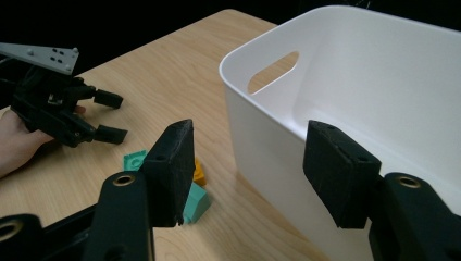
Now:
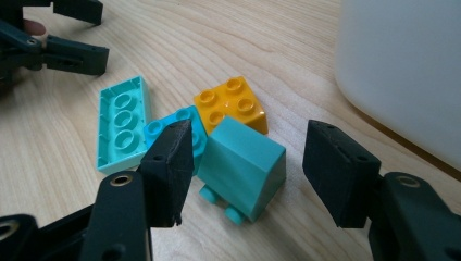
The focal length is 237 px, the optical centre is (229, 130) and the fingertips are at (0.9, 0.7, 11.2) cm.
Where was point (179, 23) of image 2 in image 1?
[168, 116]
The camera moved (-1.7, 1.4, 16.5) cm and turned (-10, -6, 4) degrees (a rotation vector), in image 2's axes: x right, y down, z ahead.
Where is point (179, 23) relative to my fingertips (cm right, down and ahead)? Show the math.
Same point in image 1: (168, 116)
Lens distortion: small
Without the rotation = (168, 116) rotated by (10, 6, -4) degrees = (190, 78)
Shift in y = 78 − 23 = 55 px
Pixels from centre = 78 − 130 = -52 px
Depth = (focal length × move down − pixels from centre × move ahead) ÷ shift = (237 × 1.4 − (-52) × 16.5) ÷ 55 = (331.8 − (-858)) ÷ 55 = 1189.8 ÷ 55 = 21.6 cm
Right of the camera = (x − centre x) × depth ÷ focal length = (179 − 229) × 21.6 ÷ 237 = -4.6 cm
Down from the camera = (y − centre y) × depth ÷ focal length = (23 − 130) × 21.6 ÷ 237 = -9.8 cm
Offset = (right, down, depth) − fingertips = (-4.6, -9.8, 21.6) − (0.9, 0.7, 11.2) = (-5.5, -10.5, 10.4) cm
Would closing now pinch that exact spot? no
